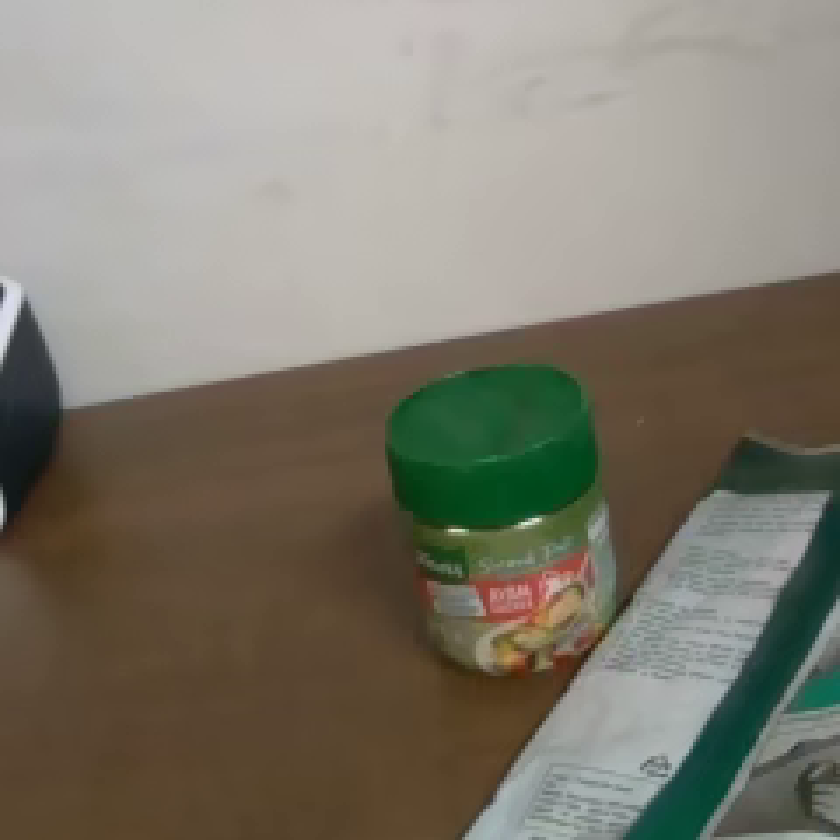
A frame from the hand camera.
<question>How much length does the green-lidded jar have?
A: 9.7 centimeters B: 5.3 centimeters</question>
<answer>A</answer>
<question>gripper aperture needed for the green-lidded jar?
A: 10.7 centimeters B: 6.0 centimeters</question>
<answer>B</answer>
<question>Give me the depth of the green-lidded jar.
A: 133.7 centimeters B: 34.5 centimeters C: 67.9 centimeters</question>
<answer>B</answer>
